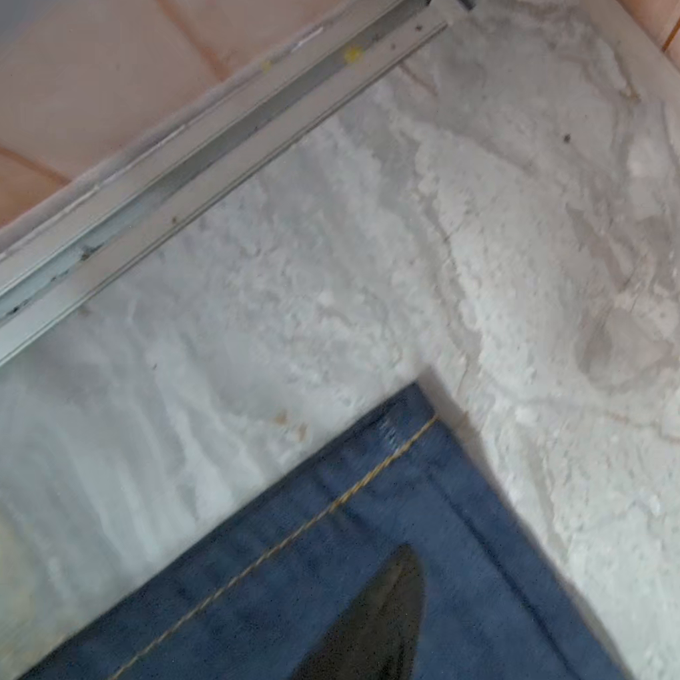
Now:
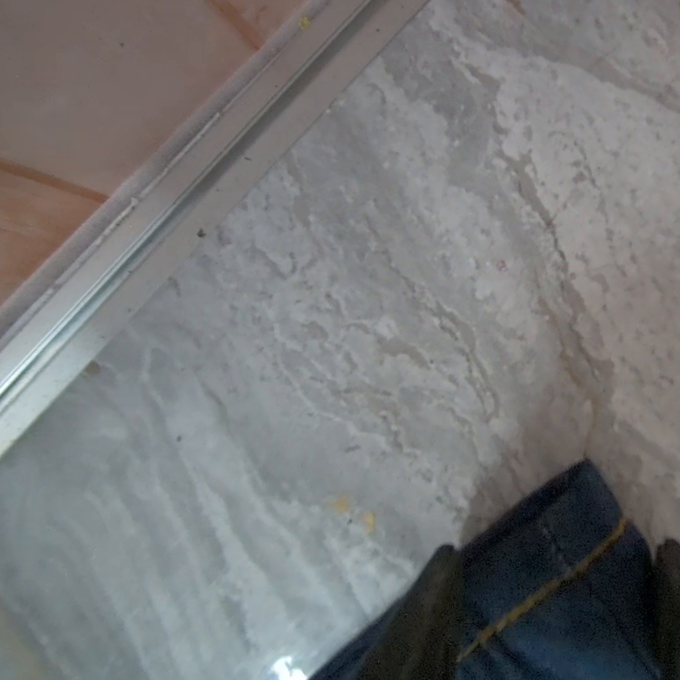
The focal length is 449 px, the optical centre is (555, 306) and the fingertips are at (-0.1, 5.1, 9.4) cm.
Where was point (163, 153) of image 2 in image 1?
[129, 152]
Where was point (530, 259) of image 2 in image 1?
[432, 261]
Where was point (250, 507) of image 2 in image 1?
[209, 419]
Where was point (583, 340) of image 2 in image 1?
[463, 317]
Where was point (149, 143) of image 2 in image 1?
[117, 141]
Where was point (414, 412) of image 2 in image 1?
[340, 357]
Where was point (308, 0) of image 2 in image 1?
[271, 49]
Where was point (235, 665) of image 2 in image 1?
[184, 534]
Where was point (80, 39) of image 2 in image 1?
[88, 64]
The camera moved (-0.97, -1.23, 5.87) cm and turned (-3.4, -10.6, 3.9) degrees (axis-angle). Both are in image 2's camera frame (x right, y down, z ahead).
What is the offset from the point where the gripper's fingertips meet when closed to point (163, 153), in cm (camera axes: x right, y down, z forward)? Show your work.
Same point in image 1: (129, 152)
Lens distortion: small
With the camera's turn undone = (129, 152) rotated by (3.4, 10.6, -3.9) degrees = (250, 169)
Disparity in x = 250 - 163 = 87 px
Pixels from centre = 250 - 555 = -305 px
Depth = (focal length * move right - pixels from centre * move ahead) / disparity = (449 * (-0.97) - (-305) * 5.87) / 87 = (-435.53 - (-1790.35)) / 87 = 1354.82 / 87 = 15.6 cm
Right of the camera ≈ -13.6 cm
Down from the camera ≈ -5.0 cm
From the fingertips = (right, down, depth) - fingertips = (-13.6, -5.0, 15.6) - (-0.1, 5.1, 9.4) = (-13.5, -10.1, 6.2) cm
Would the fingertips close on that exact spot? no
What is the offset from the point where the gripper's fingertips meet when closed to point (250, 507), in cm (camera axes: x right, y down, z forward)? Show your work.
Same point in image 1: (209, 419)
Lens distortion: small
With the camera's turn undone = (209, 419) rotated by (3.4, 10.6, -3.9) degrees = (336, 398)
Disparity in y = 398 - 507 = -109 px
Pixels from centre = 398 - 306 = 92 px
Depth = (focal length * move down - pixels from centre * move ahead) / disparity = (449 * (-1.23) - 92 * 5.87) / (-109) = (-552.27 - 540.04) / (-109) = -1092.31 / (-109) = 10.0 cm
Right of the camera ≈ -6.8 cm
Down from the camera ≈ 4.2 cm
From the fingertips = (right, down, depth) - fingertips = (-6.8, 4.2, 10.0) - (-0.1, 5.1, 9.4) = (-6.7, -0.9, 0.6) cm
Would the fingertips close on that exact spot? no
